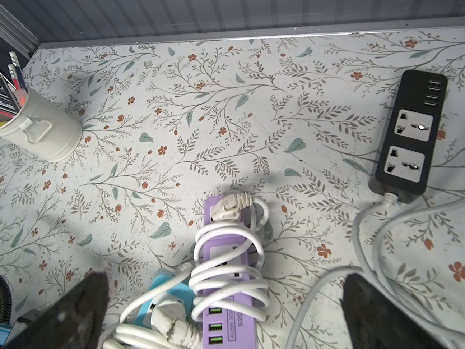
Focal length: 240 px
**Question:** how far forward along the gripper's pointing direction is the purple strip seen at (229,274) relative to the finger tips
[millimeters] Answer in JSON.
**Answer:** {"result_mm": 101}

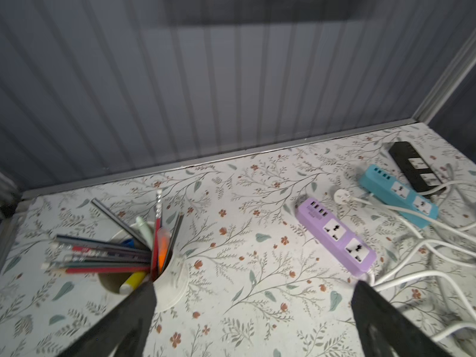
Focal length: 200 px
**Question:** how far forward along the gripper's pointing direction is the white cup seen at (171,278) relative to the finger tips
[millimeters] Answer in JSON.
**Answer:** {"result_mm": 122}

